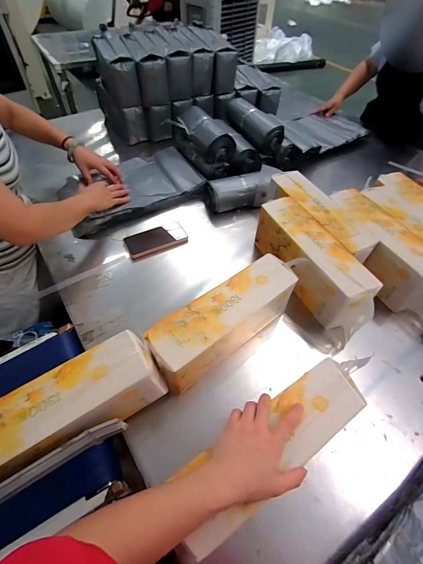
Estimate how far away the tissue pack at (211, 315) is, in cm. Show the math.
Endpoints: (158, 367), (287, 266)
True span ≈ 32.8 cm
Span in pixels = √((287 − 158)² + (367 − 266)²) = 164 px
Focal length ≈ 290 px
Depth = focal length × true span / span in pixels = 290 × 32.8 / 164 = 58.0 cm
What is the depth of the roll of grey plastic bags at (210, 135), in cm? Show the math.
Endpoints: (182, 112), (230, 160)
True span ≈ 21.7 cm
Span in pixels = √((230 − 182)² + (160 − 112)²) = 68 px
Depth = focal length × true span / span in pixels = 290 × 21.7 / 68 = 92.5 cm
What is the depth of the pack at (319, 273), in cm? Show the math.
Endpoints: (269, 201), (364, 324)
True span ≈ 36.4 cm
Span in pixels = √((364 − 269)² + (324 − 201)²) = 155 px
Depth = focal length × true span / span in pixels = 290 × 36.4 / 155 = 68.1 cm
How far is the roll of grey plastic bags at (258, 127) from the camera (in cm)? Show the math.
Endpoints: (226, 108), (281, 144)
True span ≈ 22.3 cm
Span in pixels = √((281 − 226)² + (144 − 108)²) = 66 px
Depth = focal length × true span / span in pixels = 290 × 22.3 / 66 = 98.0 cm
